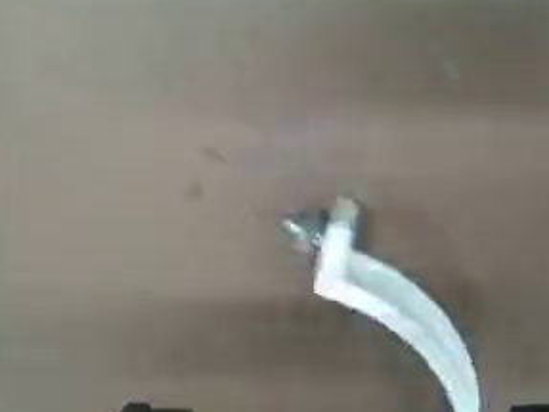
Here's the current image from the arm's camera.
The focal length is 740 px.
Query: Which is at a greater distance from the camera, the surface at (x=431, y=104) or the surface at (x=111, y=407)?
Result: the surface at (x=111, y=407)
Query: Which one's further back, the surface at (x=465, y=171) or the surface at (x=184, y=276)?
Result: the surface at (x=184, y=276)
Query: farther from camera: the surface at (x=134, y=238) than the surface at (x=463, y=158)?
Result: yes
Query: Please report the distance between the lens and the surface at (x=2, y=14).
Result: about 20.9 cm
